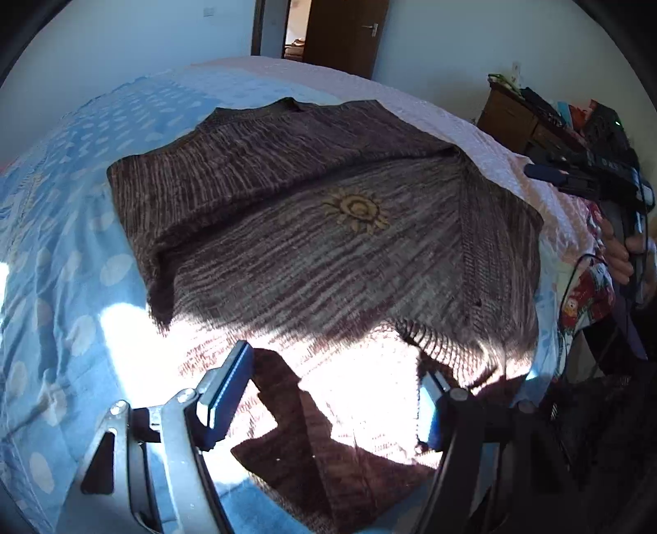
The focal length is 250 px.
the yellow sun emblem at (357, 211) depth from viewpoint:
18 cm.
shallower of the brown knitted sweater at (287, 255) and the spot at pixel (465, 396):
The spot at pixel (465, 396).
camera range to the spot at pixel (338, 458):
10 cm.
